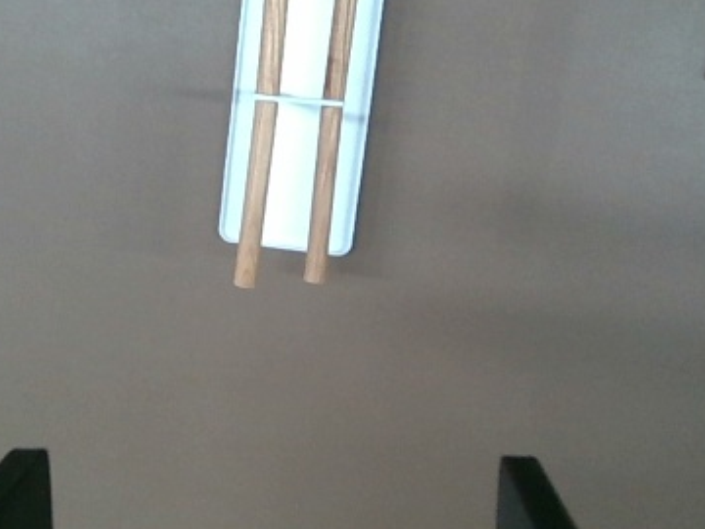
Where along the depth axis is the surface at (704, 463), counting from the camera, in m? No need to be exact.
0.66
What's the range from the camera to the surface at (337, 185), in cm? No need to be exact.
59
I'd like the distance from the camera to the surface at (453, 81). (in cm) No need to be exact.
58
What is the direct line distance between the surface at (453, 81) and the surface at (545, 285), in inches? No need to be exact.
7
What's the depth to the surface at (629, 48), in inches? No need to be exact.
23
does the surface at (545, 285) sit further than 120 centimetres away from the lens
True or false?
False
